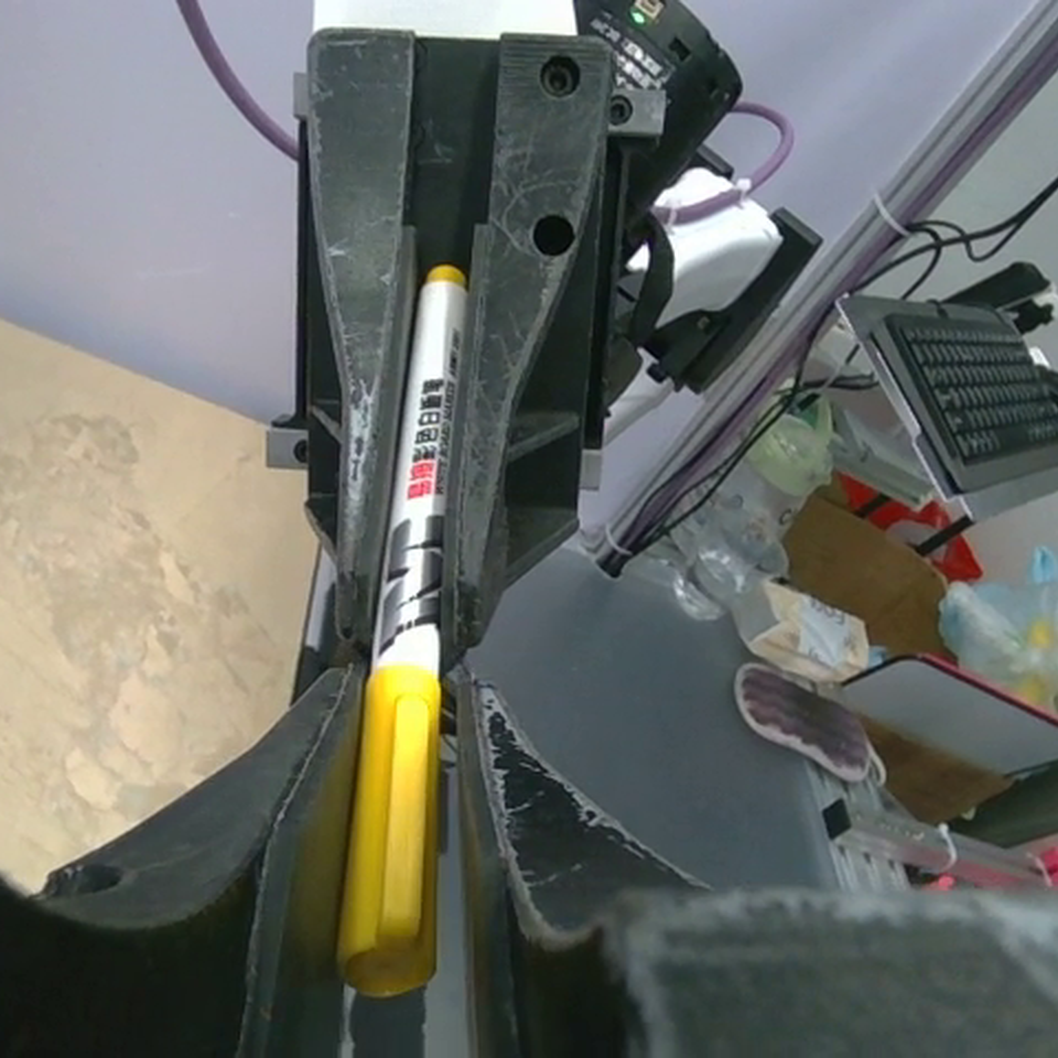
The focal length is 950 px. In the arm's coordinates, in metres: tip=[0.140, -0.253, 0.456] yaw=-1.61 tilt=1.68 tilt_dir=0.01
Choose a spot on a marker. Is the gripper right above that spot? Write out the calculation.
Marker: at (389, 935)
Going straight down, the gripper lands at: (408, 692)
Error right in the image ≈ -0.004 m
Error up in the image ≈ -0.044 m
Image right, in the arm's axes = (cos(yaw), sin(yaw)) = (cos(-1.61), sin(-1.61)) = (-0.039, -0.999)
Image up, in the arm's axes = (-sin(yaw), cos(yaw)) = (0.999, -0.039)
Move = error right · image right + error up · image up = -0.004 · (-0.039, -0.999) + (-0.044) · (0.999, -0.039) = (-0.044, 0.006) m
Target = tip + move = (0.140, -0.253) + (-0.044, 0.006) = (0.096, -0.247) m
Length of the move = √((-0.044)² + 0.006²) = 0.044 m
Lined up (within 0.02 m)? 0.044 ≥ 0.02, so no
